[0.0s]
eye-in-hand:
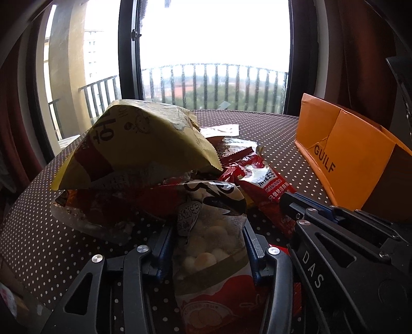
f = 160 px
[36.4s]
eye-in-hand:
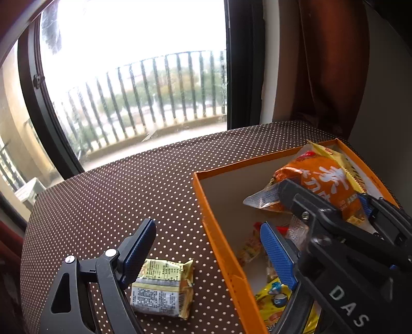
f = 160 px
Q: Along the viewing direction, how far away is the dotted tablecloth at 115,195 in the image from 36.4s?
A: 322 millimeters
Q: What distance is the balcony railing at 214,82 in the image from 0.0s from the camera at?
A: 633 millimeters
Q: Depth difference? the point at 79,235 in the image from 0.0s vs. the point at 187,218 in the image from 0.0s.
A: 35 millimeters
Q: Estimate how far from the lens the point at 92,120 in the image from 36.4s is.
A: 422 millimeters
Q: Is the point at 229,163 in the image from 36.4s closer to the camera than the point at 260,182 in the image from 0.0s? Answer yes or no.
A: no
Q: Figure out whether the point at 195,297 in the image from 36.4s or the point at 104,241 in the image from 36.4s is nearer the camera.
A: the point at 195,297 in the image from 36.4s
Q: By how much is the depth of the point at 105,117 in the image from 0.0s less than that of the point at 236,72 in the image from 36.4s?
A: 354 millimeters
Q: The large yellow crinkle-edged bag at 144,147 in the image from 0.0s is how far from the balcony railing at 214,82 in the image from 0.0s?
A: 663 millimeters
